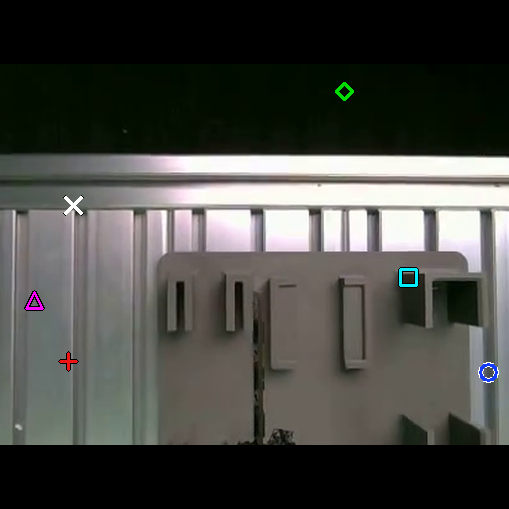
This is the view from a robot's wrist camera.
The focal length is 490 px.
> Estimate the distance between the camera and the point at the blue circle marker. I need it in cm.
34.1 cm
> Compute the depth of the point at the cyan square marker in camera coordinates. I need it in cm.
31.9 cm
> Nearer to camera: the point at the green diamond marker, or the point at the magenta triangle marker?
The point at the magenta triangle marker
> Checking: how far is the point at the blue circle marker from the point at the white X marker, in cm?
30.4 cm
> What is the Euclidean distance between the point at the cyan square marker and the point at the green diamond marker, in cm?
92.8 cm
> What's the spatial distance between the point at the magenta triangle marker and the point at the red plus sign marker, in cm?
4.7 cm
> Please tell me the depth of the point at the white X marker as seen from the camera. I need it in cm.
32.1 cm
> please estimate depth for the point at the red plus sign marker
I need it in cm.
31.7 cm
